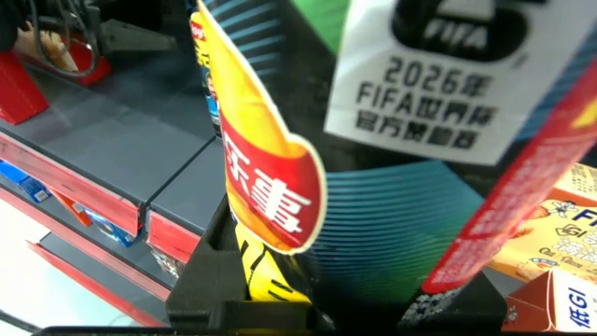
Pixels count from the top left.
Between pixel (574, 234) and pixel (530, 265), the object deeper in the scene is pixel (530, 265).
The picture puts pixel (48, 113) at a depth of 488mm.
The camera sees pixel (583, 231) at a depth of 231mm.
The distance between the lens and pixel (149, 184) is 397mm.
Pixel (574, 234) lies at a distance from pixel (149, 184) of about 441mm.
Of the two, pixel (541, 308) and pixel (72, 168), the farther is pixel (72, 168).
